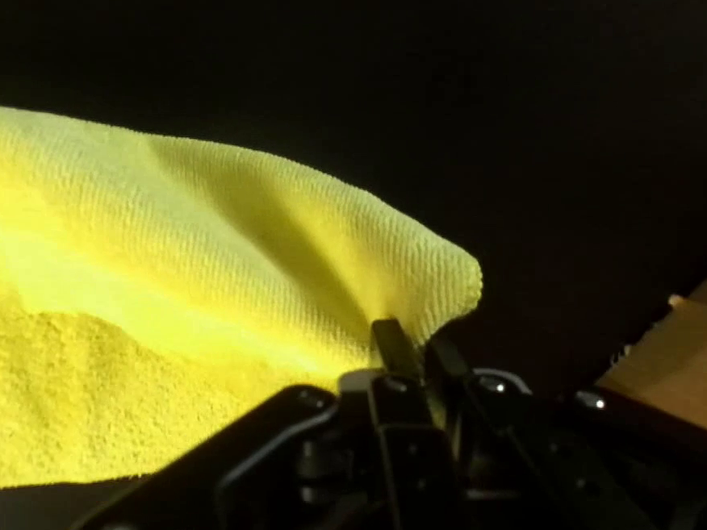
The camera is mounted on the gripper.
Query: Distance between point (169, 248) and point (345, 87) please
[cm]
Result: 12 cm
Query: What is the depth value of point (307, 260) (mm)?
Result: 190 mm
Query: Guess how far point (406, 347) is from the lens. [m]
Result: 0.15 m
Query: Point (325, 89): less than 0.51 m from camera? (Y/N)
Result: Y
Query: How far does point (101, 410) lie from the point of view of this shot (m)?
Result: 0.27 m
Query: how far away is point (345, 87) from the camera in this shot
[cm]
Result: 26 cm
